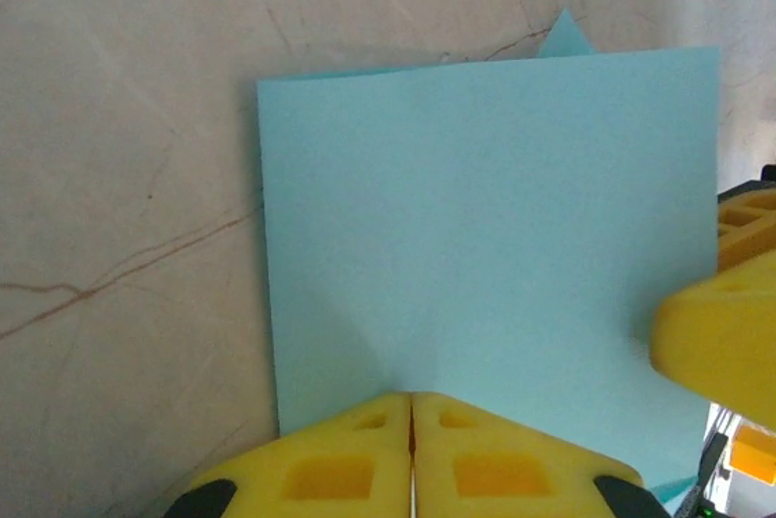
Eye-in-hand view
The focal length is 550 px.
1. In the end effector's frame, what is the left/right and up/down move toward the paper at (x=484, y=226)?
It's 12 mm right and 31 mm up in the gripper's frame.
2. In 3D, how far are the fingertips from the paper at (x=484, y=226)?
The paper at (x=484, y=226) is 35 mm away.
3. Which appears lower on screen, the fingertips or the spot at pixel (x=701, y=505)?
The spot at pixel (x=701, y=505) is lower in the photo.
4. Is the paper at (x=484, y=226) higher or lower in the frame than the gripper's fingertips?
The paper at (x=484, y=226) is higher in the frame.
